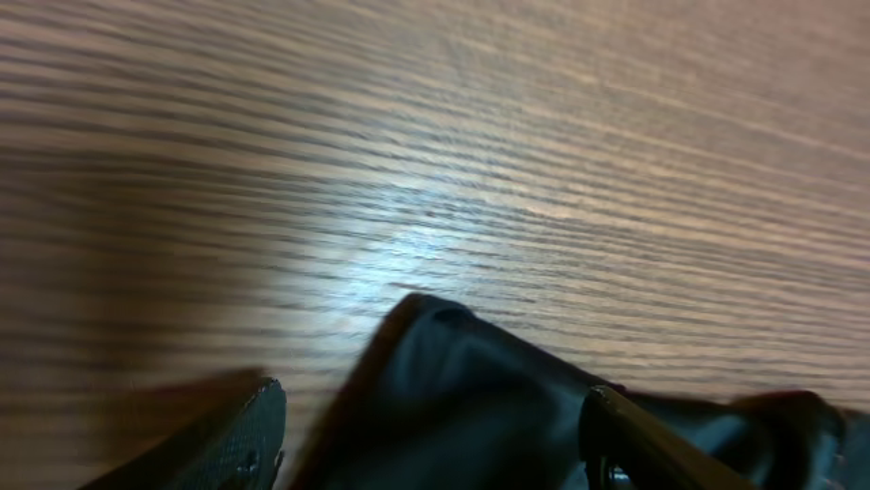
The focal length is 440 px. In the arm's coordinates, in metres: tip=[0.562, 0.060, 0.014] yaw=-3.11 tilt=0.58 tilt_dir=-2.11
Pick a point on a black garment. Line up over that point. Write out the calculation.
Black garment: pixel (454, 415)
Going straight down, the gripper lands at: (411, 383)
Error right in the image ~ 0.012 m
Error up in the image ~ -0.009 m
Image right, in the arm's axes = (cos(yaw), sin(yaw)) = (cos(-3.11), sin(-3.11)) = (-1.000, -0.032)
Image up, in the arm's axes = (-sin(yaw), cos(yaw)) = (0.032, -1.000)
Move = error right * image right + error up * image up = 0.012 * (-1.000, -0.032) + (-0.009) * (0.032, -1.000) = (-0.012, 0.009) m
Goal = tip + move = (0.562, 0.060) + (-0.012, 0.009) = (0.550, 0.069) m
Distance to move = sqrt((-0.012)**2 + 0.009**2) = 0.015 m
Already lined up (within 0.02 m)? 0.015 < 0.02, so yes
